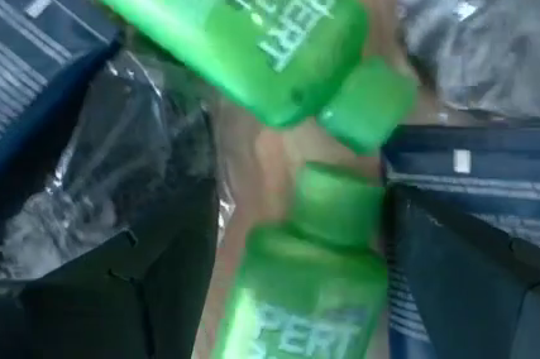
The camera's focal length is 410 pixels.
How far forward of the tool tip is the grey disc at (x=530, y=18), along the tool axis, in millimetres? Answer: Roughly 7 millimetres.
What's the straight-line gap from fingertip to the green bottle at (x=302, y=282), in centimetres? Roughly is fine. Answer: Around 2 centimetres to the green bottle at (x=302, y=282).
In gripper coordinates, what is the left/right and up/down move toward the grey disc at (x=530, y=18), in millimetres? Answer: Shift 54 millimetres right and 48 millimetres up.
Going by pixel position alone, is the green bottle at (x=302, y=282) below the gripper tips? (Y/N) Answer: Y.
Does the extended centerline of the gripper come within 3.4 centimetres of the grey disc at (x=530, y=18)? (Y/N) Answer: N.
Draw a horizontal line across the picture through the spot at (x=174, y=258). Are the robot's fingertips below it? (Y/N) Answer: N.
